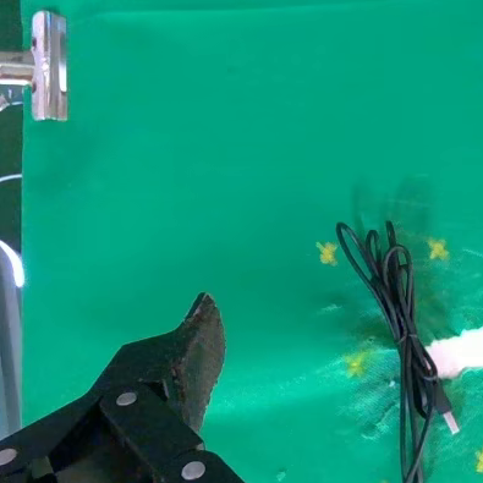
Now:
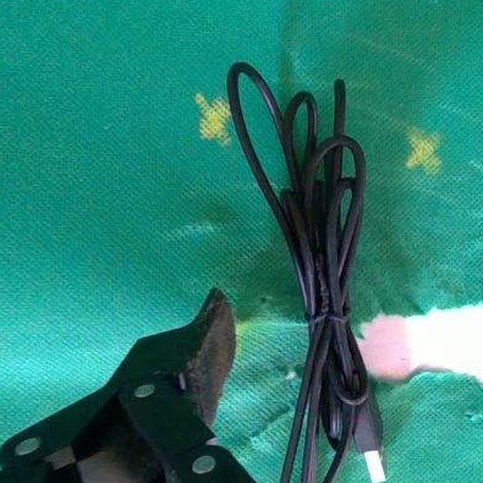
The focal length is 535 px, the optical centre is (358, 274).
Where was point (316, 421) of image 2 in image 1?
[412, 401]
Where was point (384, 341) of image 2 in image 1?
[440, 356]
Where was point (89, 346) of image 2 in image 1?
[284, 380]
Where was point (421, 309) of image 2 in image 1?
[456, 333]
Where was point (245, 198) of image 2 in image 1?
[350, 289]
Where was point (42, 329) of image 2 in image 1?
[256, 375]
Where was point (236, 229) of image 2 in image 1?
[348, 305]
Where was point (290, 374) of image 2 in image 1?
[391, 383]
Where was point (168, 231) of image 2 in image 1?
[314, 312]
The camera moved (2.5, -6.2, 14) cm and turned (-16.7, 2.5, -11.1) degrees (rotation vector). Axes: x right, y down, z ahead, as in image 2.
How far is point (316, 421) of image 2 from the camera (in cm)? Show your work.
Match in image 1: (412, 401)
Lens distortion: small
With the camera's turn undone = (412, 401) rotated by (16.7, -2.5, 11.1) degrees = (378, 249)
Disparity in y = 249 − 421 = -172 px
Pixels from centre = 249 − 274 = -25 px
Depth = (focal length × move down − pixels from centre × move ahead) ÷ disparity = (535 × (-6.2) − (-25) × 14) ÷ (-172) = (-3317 − (-350)) ÷ (-172) = -2967 ÷ (-172) = 17.2 cm
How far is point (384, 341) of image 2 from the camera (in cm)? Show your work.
Match in image 1: (440, 356)
Lens distortion: small
With the camera's turn undone = (440, 356) rotated by (16.7, -2.5, 11.1) degrees = (414, 212)
Disparity in y = 212 − 341 = -129 px
Pixels from centre = 212 − 274 = -62 px
Depth = (focal length × move down − pixels from centre × move ahead) ÷ disparity = (535 × (-6.2) − (-62) × 14) ÷ (-129) = (-3317 − (-868)) ÷ (-129) = -2449 ÷ (-129) = 19.0 cm
